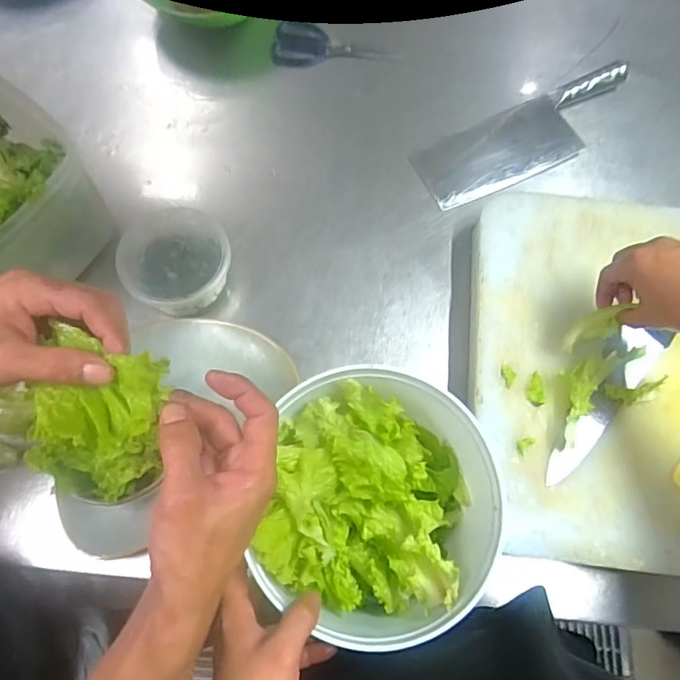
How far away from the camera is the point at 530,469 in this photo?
0.501m

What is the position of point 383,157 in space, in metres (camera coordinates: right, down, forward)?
(0.056, -0.238, 0.688)

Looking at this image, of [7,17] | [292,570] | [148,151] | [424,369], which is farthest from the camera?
[7,17]

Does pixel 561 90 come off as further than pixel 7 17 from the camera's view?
No

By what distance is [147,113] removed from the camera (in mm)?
720

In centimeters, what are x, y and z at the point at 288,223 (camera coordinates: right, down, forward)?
(-6.4, -14.4, 65.4)

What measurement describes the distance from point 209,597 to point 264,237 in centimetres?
43.9

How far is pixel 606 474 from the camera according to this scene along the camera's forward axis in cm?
49.7

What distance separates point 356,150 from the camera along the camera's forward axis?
0.693 m

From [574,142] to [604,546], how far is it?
49.5 cm

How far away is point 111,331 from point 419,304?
1.224ft

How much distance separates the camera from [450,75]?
0.741 m

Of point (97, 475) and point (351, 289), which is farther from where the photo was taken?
point (351, 289)

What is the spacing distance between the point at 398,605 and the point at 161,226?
0.452m

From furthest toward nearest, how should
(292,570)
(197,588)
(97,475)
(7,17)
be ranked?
1. (7,17)
2. (97,475)
3. (292,570)
4. (197,588)

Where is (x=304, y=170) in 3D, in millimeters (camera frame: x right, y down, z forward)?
(-46, -220, 685)

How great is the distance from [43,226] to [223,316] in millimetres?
204

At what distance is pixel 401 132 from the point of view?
705 millimetres

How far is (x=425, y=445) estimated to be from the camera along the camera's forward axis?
0.520 meters

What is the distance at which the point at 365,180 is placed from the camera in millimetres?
674

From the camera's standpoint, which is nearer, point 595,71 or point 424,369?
point 424,369

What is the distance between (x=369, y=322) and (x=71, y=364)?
1.142ft

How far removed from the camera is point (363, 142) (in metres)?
0.699
